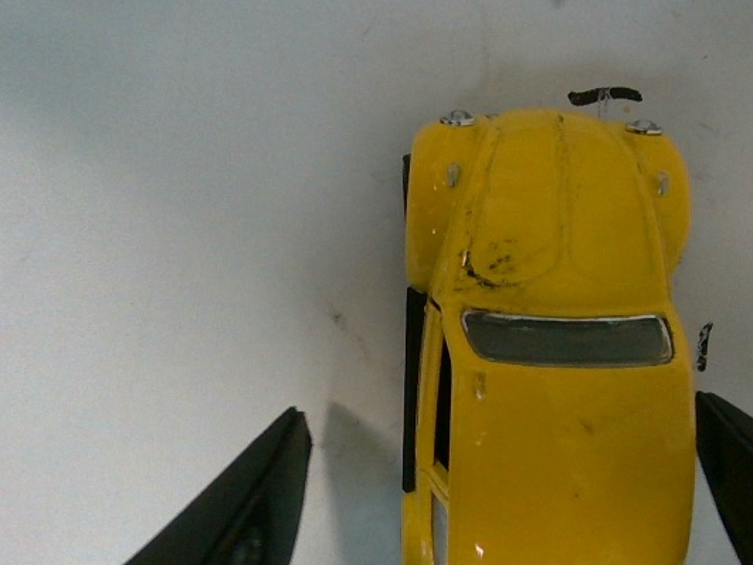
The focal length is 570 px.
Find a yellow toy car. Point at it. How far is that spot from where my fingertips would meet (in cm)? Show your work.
Where the fingertips would meet: at (473, 413), depth ≈ 10.0 cm
Yellow toy car: at (549, 439), depth ≈ 7.8 cm
Forward = object depth - fingertip depth = 7.8 - 10.0 = -2.2 cm
Right of the fingertips ≈ 0.9 cm
Down from the fingertips ≈ -0.1 cm
Straight-line distance = sqrt(forward^2 + right^2 + down^2) = sqrt((-2.2)^2 + 0.9^2 + (-0.1)^2) = 2.4 cm
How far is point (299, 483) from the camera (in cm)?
9.2
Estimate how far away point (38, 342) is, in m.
0.109
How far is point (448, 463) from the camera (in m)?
0.081
